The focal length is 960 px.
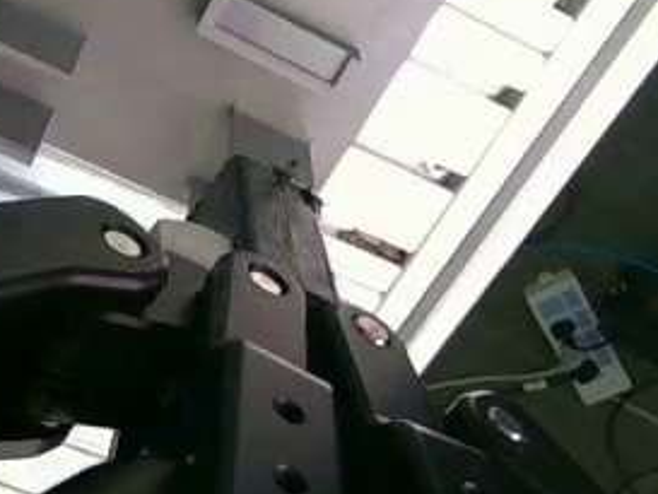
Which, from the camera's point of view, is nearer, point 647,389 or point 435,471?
point 435,471

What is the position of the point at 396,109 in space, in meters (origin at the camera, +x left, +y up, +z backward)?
(-0.025, 0.053, -0.377)

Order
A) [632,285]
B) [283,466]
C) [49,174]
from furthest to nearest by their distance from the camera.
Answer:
[632,285] → [49,174] → [283,466]

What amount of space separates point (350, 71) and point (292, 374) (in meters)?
0.258

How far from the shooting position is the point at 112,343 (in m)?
0.106

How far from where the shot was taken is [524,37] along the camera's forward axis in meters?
0.368

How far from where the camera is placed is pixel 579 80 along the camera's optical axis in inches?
15.03

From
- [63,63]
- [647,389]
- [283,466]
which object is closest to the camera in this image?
[283,466]

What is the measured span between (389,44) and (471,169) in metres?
0.068

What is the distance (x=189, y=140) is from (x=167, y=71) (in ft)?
0.097

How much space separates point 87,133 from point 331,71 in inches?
3.79

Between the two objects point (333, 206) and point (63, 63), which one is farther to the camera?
point (333, 206)

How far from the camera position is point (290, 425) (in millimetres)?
92

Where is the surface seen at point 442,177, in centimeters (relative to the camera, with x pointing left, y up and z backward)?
(-4.4, 2.8, -39.6)

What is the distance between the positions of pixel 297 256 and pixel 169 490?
6.3cm

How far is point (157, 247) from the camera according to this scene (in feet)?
0.376

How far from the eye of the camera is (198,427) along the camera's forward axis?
0.092 metres

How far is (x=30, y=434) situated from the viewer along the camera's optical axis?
10.5 centimetres

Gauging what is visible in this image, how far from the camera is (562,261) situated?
4.510 feet

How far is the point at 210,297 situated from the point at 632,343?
1411 mm

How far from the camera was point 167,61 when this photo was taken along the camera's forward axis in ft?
1.147

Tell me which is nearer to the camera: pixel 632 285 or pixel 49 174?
pixel 49 174

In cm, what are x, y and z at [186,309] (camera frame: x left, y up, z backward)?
(1.7, -0.8, -11.5)
